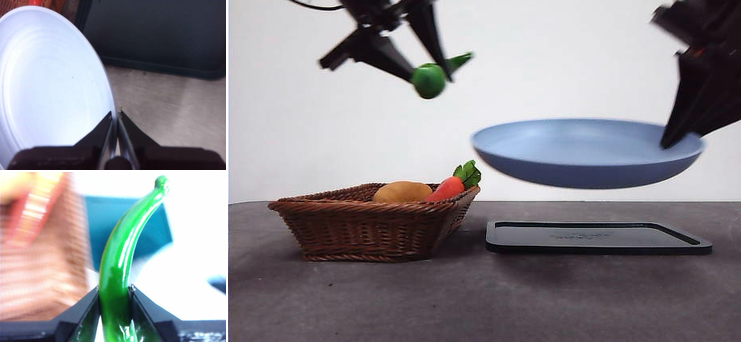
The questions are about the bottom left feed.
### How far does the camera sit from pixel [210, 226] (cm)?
56.2 cm

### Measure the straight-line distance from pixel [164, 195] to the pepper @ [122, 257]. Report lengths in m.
0.061 m

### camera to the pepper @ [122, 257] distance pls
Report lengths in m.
0.106 m

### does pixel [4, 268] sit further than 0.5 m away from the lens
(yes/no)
No

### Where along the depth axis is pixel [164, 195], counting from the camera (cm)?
12.4 cm

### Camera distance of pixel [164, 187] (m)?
0.125 m

